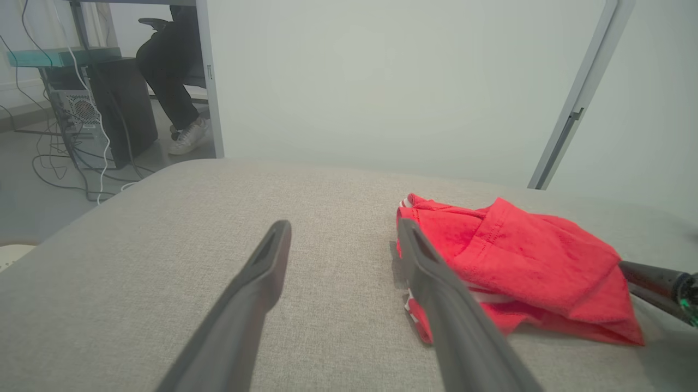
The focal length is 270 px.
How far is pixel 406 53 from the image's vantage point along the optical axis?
0.658m

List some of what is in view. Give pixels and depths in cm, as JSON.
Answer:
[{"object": "garment", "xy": [523, 262], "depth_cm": 21.9}]

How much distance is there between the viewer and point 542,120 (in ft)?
2.370

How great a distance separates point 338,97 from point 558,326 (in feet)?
2.197

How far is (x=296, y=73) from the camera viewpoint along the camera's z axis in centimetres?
69.2

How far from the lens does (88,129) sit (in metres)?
1.038

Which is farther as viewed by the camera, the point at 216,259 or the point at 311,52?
the point at 311,52

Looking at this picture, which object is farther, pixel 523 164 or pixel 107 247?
pixel 523 164

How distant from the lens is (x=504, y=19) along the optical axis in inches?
24.15

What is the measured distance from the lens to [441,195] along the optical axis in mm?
429

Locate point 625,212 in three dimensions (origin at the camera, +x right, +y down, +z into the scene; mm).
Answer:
(498, 8, 459)

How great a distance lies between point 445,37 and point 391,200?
0.500 metres

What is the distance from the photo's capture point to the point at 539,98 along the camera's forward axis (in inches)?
27.37

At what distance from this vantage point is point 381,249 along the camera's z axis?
0.295m

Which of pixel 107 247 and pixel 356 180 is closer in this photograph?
pixel 107 247

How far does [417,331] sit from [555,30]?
799 mm

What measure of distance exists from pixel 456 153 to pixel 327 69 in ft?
1.413

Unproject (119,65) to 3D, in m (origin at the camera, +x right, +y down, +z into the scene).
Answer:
(-0.961, -0.602, 1.072)
